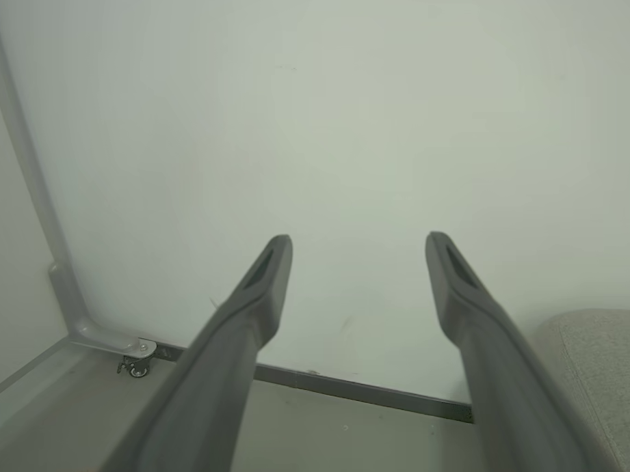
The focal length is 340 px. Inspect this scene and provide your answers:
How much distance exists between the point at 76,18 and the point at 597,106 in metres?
0.714

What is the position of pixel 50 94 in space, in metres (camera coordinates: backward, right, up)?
(-0.579, -0.442, 0.237)

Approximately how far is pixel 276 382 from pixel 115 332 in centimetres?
36.8

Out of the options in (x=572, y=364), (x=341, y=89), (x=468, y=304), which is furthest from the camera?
(x=341, y=89)

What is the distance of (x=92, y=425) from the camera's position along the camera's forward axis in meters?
0.657

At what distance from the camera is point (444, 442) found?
605 millimetres

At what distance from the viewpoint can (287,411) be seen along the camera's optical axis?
676 mm

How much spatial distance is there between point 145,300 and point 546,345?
724 millimetres

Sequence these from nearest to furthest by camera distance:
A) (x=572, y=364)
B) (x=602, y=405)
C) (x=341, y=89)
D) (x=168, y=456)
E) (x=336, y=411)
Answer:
(x=168, y=456)
(x=602, y=405)
(x=572, y=364)
(x=341, y=89)
(x=336, y=411)

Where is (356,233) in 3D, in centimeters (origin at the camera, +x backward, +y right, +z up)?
(-52.0, 6.5, 0.5)

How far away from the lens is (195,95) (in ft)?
1.646

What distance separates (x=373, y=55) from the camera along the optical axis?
40.4cm

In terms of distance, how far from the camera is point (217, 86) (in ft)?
1.591

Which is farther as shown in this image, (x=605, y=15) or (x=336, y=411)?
(x=336, y=411)

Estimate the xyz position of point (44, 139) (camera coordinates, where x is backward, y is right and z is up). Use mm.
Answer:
(-624, -485, 175)

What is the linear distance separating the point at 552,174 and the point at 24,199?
86.9 centimetres

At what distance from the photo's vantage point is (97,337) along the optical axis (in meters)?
0.744

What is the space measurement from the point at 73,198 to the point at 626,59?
87.0cm

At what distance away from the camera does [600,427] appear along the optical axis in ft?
0.895

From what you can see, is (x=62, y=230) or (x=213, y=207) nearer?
(x=213, y=207)

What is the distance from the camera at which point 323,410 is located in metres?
0.673

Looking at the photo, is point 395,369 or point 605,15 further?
point 395,369

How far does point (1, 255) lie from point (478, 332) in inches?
31.81
